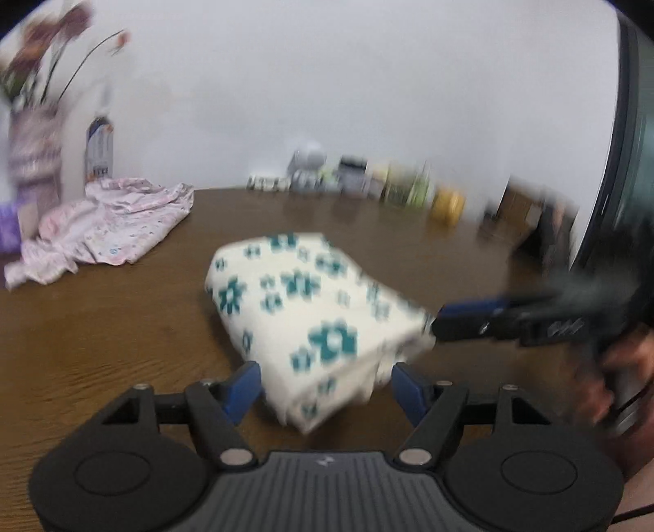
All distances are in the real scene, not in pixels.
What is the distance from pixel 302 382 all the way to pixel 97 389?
0.517 ft

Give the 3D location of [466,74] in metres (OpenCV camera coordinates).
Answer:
(0.577, -0.914, 0.908)

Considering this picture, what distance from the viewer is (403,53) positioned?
0.73 metres

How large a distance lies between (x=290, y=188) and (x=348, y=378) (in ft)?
2.28

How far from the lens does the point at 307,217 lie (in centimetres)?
58.4

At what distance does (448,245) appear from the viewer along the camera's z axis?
0.61 meters

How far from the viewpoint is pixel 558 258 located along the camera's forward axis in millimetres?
623

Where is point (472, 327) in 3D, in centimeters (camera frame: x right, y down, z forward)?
(10.5, 2.2, 20.2)

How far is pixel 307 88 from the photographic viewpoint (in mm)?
669

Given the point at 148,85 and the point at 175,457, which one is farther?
the point at 148,85

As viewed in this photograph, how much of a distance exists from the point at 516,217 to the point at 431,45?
0.86 m

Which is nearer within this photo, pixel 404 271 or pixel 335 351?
pixel 335 351

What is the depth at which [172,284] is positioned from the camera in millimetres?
305

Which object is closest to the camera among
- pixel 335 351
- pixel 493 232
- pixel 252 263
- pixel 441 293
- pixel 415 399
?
pixel 415 399

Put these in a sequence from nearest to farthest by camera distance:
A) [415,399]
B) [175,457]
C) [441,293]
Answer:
[175,457] < [415,399] < [441,293]

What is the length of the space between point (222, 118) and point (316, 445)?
709 millimetres

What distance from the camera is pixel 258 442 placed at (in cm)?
17.4

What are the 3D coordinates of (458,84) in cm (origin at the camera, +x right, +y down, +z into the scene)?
(52.3, -84.5, 91.7)

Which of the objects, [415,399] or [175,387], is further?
[175,387]

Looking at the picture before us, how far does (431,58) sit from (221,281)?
43.22 inches

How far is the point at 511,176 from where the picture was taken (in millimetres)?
1283

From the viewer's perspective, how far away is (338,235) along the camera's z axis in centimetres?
52.2

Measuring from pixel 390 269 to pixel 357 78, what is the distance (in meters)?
0.65
